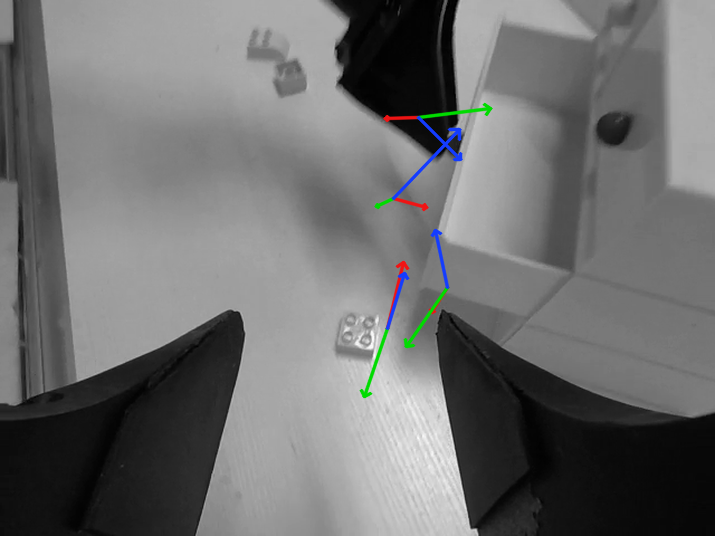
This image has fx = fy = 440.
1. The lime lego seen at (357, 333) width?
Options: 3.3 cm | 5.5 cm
3.3 cm
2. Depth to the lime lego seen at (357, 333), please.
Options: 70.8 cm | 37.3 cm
37.3 cm
